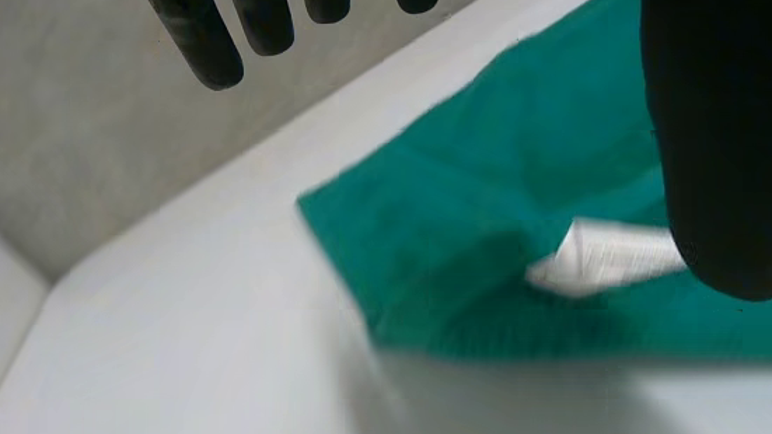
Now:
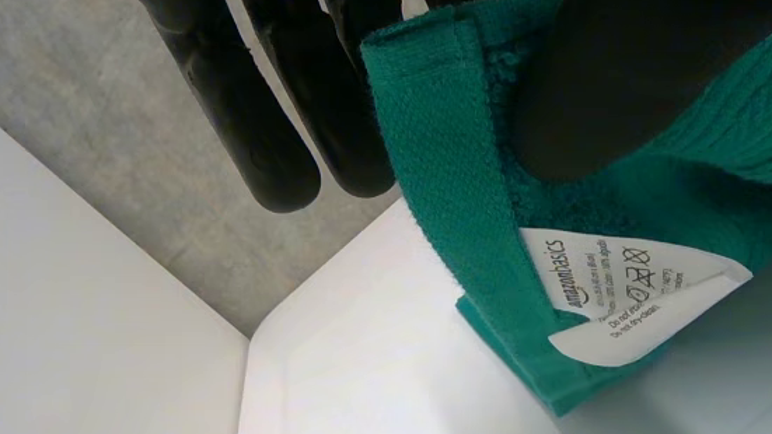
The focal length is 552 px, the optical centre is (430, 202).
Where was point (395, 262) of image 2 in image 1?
[219, 213]
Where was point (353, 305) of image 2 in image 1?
[164, 255]
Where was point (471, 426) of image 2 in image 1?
[226, 385]
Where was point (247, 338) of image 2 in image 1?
[50, 282]
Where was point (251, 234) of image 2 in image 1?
[66, 169]
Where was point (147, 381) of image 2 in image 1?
out of view
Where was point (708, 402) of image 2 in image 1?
[446, 366]
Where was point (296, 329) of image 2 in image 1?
[101, 278]
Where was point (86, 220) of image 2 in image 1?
out of view
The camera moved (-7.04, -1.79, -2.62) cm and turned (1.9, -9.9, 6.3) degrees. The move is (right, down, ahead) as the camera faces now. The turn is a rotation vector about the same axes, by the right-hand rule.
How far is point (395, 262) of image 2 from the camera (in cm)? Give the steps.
In image 1: (219, 213)
Lens distortion: small
Without the rotation = (219, 213) rotated by (-1.9, 9.9, -6.3) degrees = (325, 247)
Disparity in x = 325 - 395 = -70 px
Pixels from centre = 325 - 430 = -105 px
Depth = (focal length * move right - pixels from centre * move ahead) / disparity = (552 * (-7.04) - (-105) * (-2.62)) / (-70) = (-3886.08 - 275.1) / (-70) = -4161.18 / (-70) = 59.4 cm
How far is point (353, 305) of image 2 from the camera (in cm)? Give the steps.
In image 1: (164, 255)
Lens distortion: small
Without the rotation = (164, 255) rotated by (-1.9, 9.9, -6.3) degrees = (280, 292)
Disparity in x = 280 - 353 = -73 px
Pixels from centre = 280 - 430 = -150 px
Depth = (focal length * move right - pixels from centre * move ahead) / disparity = (552 * (-7.04) - (-150) * (-2.62)) / (-73) = (-3886.08 - 393) / (-73) = -4279.08 / (-73) = 58.6 cm
